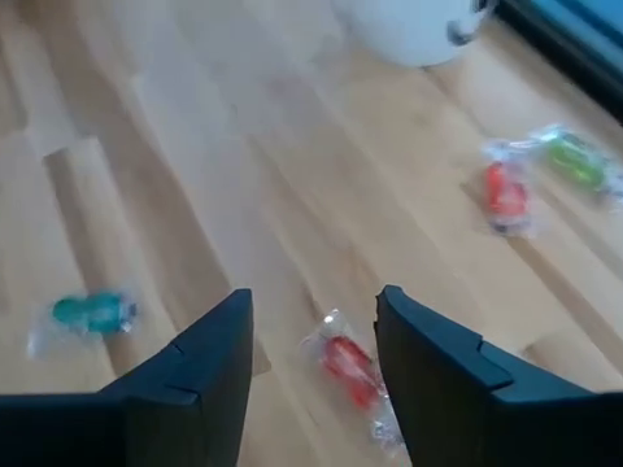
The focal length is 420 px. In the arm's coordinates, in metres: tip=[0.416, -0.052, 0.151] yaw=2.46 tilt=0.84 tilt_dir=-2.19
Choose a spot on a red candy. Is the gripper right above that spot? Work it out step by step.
Red candy: pixel (349, 367)
Spot straight below the gripper: (314, 388)
Offset right in the image ≈ 0.021 m
Offset up in the image ≈ 0.012 m
Image right, in the arm's axes = (cos(yaw), sin(yaw)) = (cos(2.46), sin(2.46)) = (-0.777, 0.630)
Image up, in the arm's axes = (-sin(yaw), cos(yaw)) = (-0.630, -0.777)
Move = offset right × image right + offset up × image up = 0.021 × (-0.777, 0.630) + 0.012 × (-0.630, -0.777) = (-0.024, 0.004) m
New position = tip + move = (0.416, -0.052) + (-0.024, 0.004) = (0.392, -0.048) m
Length of the move = √((-0.024)² + 0.004²) = 0.024 m
Lined up (within 0.02 m)? 0.024 ≥ 0.02, so no
